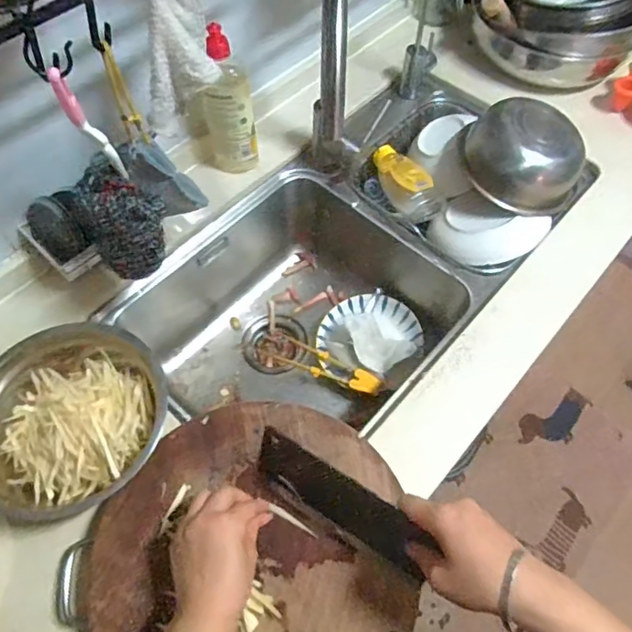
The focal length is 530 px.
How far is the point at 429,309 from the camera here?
2.788ft

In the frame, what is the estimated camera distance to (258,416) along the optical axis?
1.969ft

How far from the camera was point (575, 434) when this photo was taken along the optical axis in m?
1.45

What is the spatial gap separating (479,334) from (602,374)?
39.77 inches

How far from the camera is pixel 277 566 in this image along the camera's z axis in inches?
20.83

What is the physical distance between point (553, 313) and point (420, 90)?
19.00 inches

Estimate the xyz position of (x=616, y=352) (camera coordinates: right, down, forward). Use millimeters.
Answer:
(870, 104, 1526)

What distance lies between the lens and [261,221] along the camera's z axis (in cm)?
94.8

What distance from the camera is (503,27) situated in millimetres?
869

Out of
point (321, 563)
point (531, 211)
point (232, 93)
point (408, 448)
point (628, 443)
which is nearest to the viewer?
point (321, 563)

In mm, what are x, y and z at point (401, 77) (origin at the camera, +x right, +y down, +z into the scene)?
(148, -415, 919)

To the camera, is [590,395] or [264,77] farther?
[590,395]

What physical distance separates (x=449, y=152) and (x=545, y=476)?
97.7 cm

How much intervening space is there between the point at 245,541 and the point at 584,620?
27.3cm

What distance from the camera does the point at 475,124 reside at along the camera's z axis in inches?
31.74

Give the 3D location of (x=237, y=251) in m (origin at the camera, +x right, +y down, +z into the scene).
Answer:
(-0.138, -0.115, 0.948)

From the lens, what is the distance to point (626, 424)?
1458mm

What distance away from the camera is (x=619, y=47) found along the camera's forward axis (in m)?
0.86

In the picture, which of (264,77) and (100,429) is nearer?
(100,429)

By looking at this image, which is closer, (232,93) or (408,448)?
(408,448)

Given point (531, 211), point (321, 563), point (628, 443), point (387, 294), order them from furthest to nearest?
point (628, 443) → point (387, 294) → point (531, 211) → point (321, 563)

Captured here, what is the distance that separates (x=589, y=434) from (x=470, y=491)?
374mm

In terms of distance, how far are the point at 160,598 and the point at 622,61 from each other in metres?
1.04
